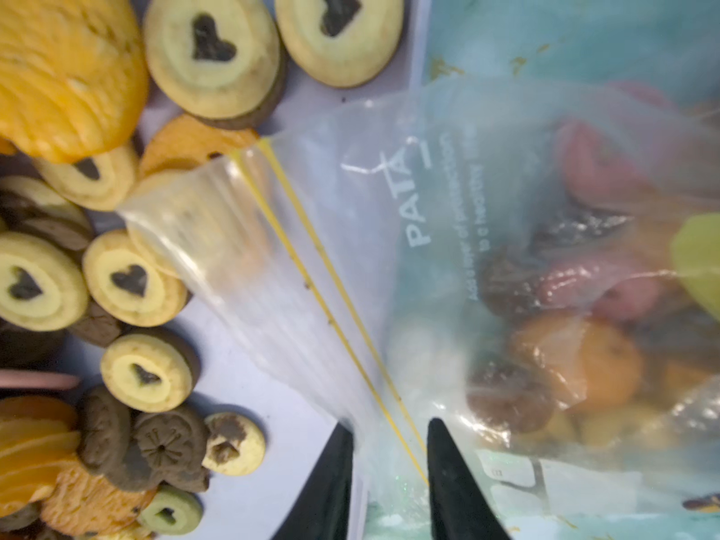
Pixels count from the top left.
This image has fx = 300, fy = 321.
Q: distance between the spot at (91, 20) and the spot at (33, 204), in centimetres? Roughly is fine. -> 6 centimetres
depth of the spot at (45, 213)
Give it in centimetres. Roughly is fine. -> 10 centimetres
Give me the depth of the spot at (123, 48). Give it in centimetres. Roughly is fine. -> 7 centimetres
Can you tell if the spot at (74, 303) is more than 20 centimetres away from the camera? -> No
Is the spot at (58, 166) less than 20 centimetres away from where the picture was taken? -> Yes
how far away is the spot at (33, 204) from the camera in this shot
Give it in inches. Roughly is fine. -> 4 inches
